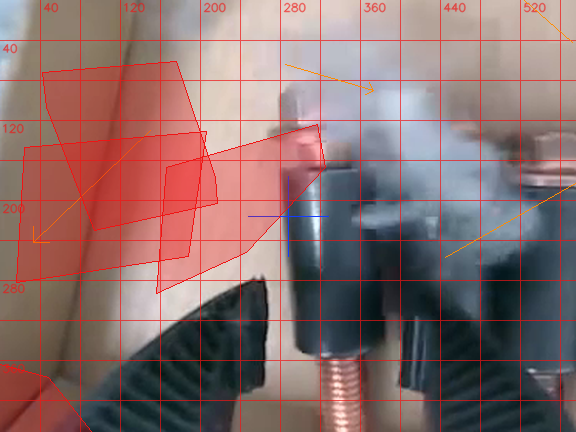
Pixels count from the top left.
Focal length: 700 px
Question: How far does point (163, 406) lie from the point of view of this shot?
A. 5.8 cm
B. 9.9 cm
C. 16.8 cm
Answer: B

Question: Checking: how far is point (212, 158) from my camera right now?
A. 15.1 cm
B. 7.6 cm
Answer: A

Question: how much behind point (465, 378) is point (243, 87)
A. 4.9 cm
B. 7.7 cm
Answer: A

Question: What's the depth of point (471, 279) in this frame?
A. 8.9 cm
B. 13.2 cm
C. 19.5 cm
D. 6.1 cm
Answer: B

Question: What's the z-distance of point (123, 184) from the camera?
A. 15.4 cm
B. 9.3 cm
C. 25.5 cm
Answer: A

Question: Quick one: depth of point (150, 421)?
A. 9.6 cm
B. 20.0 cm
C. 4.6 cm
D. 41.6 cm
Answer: A

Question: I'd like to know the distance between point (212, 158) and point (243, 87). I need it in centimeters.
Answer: 1.7 cm

